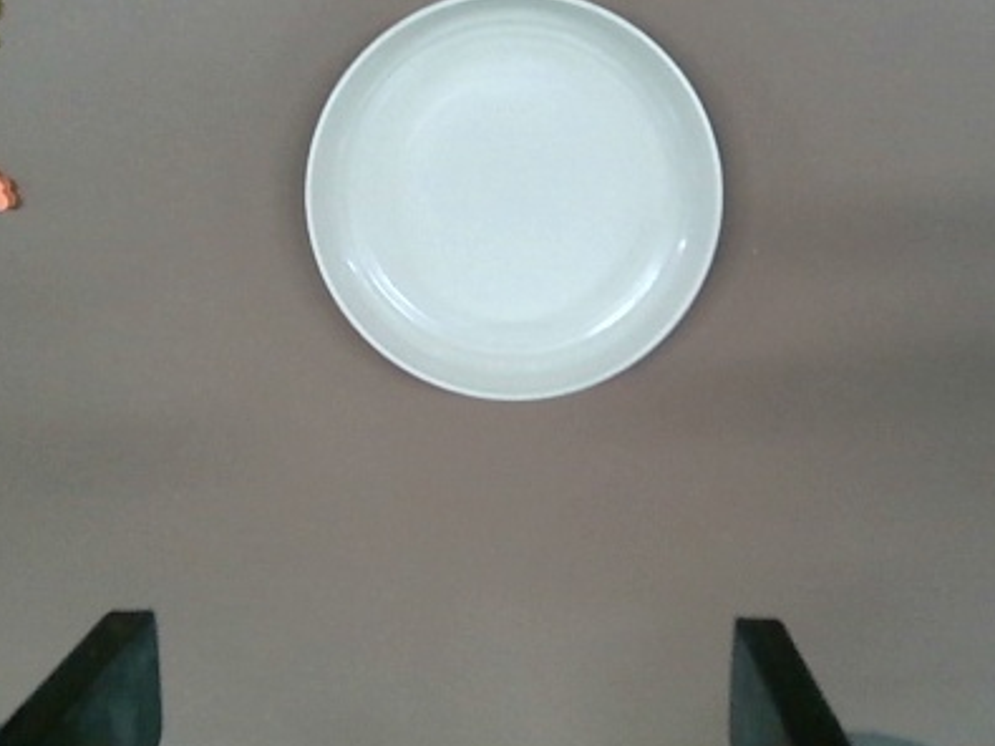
What's the distance from my viewpoint to the plate at pixel (515,185)?
481 mm.

what correction lines the end effector up with the plate at pixel (515,185)? horizontal and vertical
Right: 13 mm, up: 71 mm.

